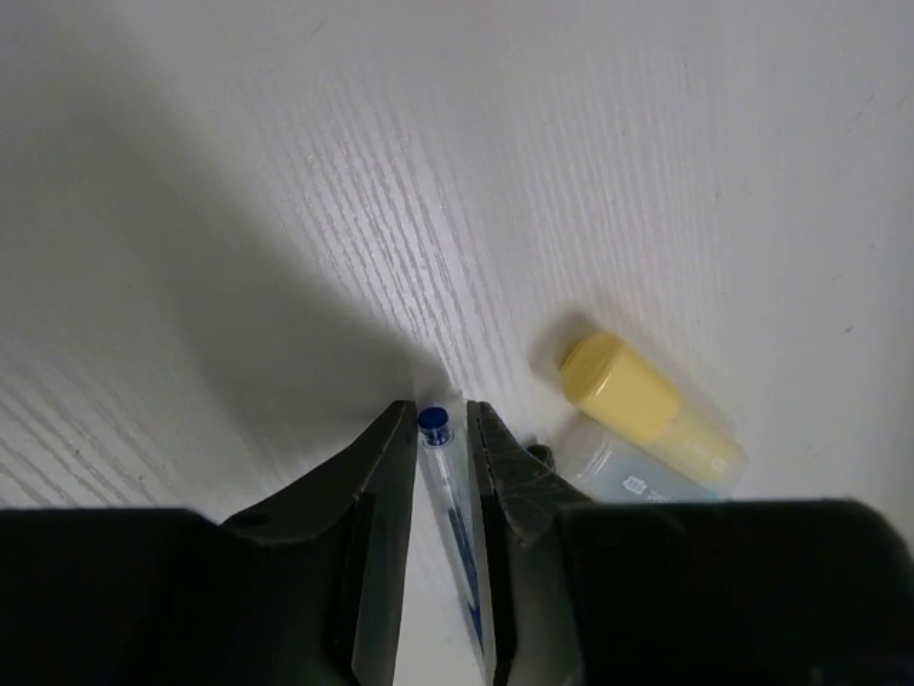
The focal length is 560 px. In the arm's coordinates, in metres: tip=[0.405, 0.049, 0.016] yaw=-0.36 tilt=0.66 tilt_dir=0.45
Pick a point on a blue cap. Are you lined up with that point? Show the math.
Blue cap: at (434, 420)
Going straight down, the gripper lands at: (438, 410)
Gap right in the image ≈ -0.001 m
Gap up in the image ≈ -0.004 m
Image right, in the arm's axes = (cos(yaw), sin(yaw)) = (cos(-0.36), sin(-0.36)) = (0.936, -0.352)
Image up, in the arm's axes = (-sin(yaw), cos(yaw)) = (0.352, 0.936)
Move = gap right · image right + gap up · image up = -0.001 · (0.936, -0.352) + (-0.004) · (0.352, 0.936) = (-0.002, -0.003) m
Target = tip + move = (0.405, 0.049) + (-0.002, -0.003) = (0.403, 0.046) m
Length of the move = √((-0.002)² + (-0.003)²) = 0.004 m
Lined up (within 0.02 m)? 0.004 < 0.02, so yes
